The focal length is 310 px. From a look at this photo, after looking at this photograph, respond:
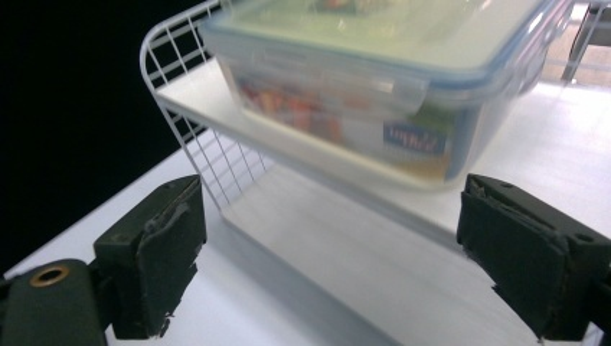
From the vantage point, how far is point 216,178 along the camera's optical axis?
0.490m

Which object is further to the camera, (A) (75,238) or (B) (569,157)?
(A) (75,238)

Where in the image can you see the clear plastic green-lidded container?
(375, 80)

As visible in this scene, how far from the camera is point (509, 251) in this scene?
7.5cm

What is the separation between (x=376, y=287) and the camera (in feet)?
1.054

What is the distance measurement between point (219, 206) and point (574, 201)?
0.399 m

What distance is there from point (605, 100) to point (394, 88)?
162 mm

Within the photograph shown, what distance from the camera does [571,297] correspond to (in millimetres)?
62

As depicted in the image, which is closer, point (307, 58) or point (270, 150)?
point (307, 58)

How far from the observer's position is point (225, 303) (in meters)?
0.356

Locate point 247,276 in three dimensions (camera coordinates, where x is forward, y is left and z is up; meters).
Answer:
(0.375, 0.069, -0.124)

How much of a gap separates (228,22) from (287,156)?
0.320ft

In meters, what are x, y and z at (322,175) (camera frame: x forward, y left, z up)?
(0.191, -0.010, -0.002)

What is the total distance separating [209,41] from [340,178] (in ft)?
0.416

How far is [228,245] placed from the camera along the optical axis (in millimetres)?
411

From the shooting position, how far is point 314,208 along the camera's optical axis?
0.409 meters

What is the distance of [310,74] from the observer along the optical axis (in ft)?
0.534

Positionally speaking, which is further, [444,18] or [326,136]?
[326,136]
